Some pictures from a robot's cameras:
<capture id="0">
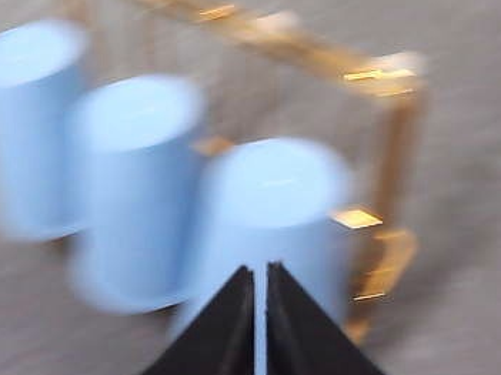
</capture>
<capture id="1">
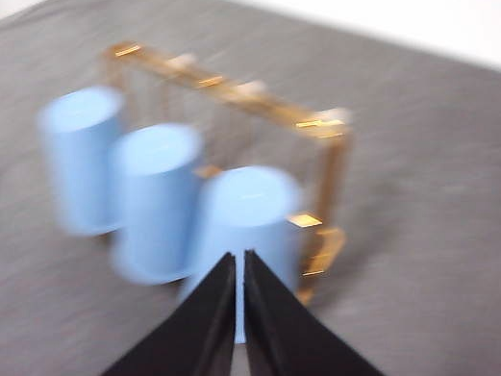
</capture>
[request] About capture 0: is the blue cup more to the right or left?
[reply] Left.
